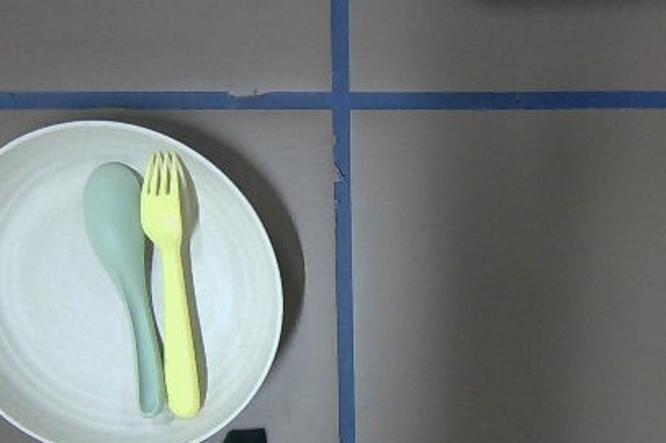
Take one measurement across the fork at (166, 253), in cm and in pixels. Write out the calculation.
Actual size ≈ 15.4 cm
Edges: (159, 152), (178, 415)
Size in pixels = sqrt((178 - 159)^2 + (415 - 152)^2) = 264 px
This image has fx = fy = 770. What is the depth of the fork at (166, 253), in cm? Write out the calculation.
Depth = focal length * actual size / size in pixels = 770 * 15.4 / 264 = 44.9 cm
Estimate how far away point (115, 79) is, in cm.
43.4
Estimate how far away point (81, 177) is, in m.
0.440
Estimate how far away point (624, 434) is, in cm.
47.8
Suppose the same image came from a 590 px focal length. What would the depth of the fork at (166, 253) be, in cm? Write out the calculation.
Depth = focal length * actual size / size in pixels = 590 * 15.4 / 264 = 34.4 cm
